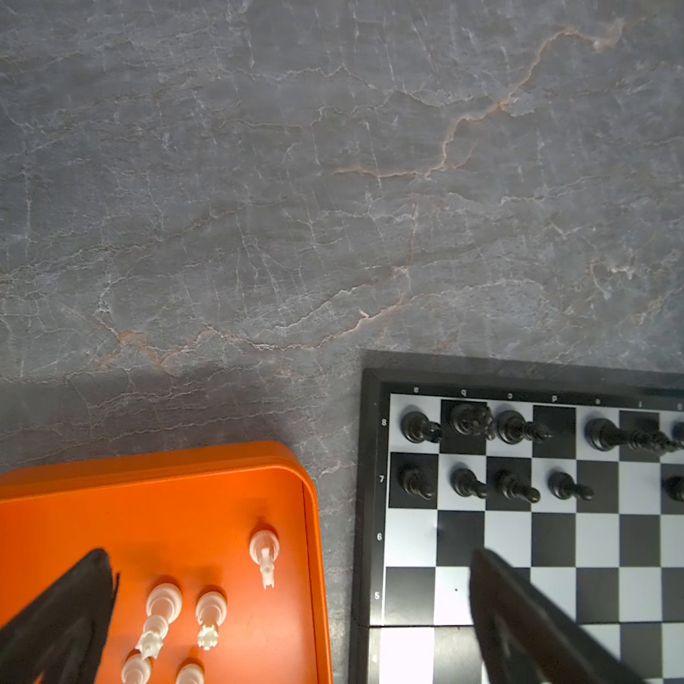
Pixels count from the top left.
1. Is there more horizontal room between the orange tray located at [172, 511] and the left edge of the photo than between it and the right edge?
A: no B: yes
A: no
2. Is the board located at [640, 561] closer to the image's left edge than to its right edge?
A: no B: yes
A: no
